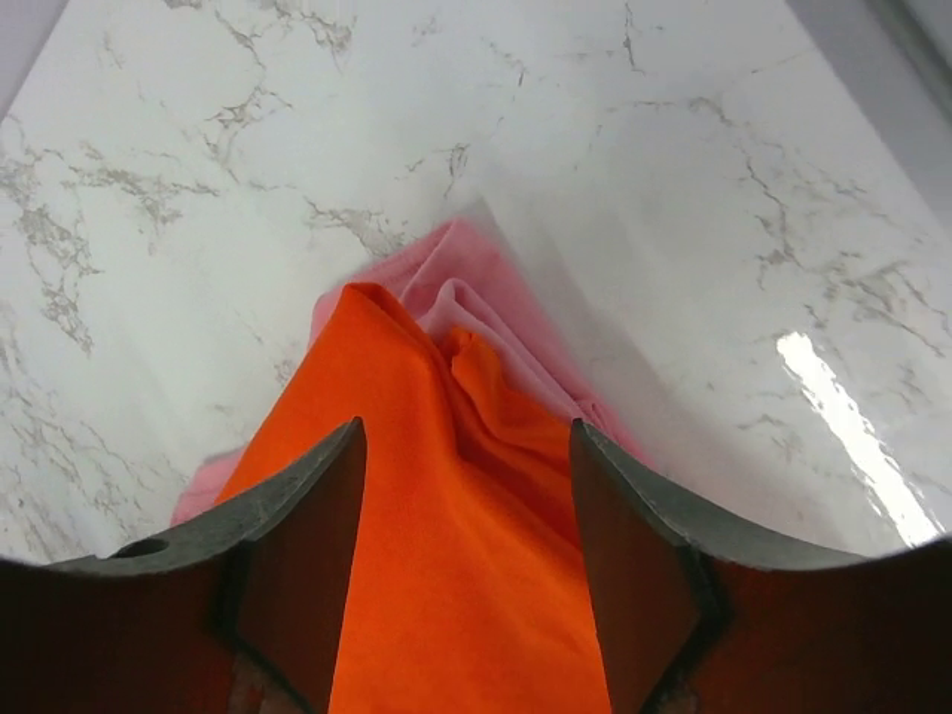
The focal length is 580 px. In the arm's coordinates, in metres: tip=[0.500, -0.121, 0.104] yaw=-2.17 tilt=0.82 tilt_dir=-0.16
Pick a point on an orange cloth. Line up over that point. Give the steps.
Orange cloth: at (467, 613)
Where the gripper would land: (513, 410)
Error right in the image ≈ -0.016 m
Error up in the image ≈ -0.071 m
Image right, in the arm's axes = (cos(yaw), sin(yaw)) = (cos(-2.17), sin(-2.17)) = (-0.564, -0.826)
Image up, in the arm's axes = (-sin(yaw), cos(yaw)) = (0.826, -0.564)
Move = error right · image right + error up · image up = -0.016 · (-0.564, -0.826) + (-0.071) · (0.826, -0.564) = (-0.050, 0.053) m
Goal = tip + move = (0.500, -0.121) + (-0.050, 0.053) = (0.450, -0.068) m
Distance to move = √((-0.050)² + 0.053²) = 0.073 m
Lined up already (within 0.02 m)? 0.073 ≥ 0.02, so no
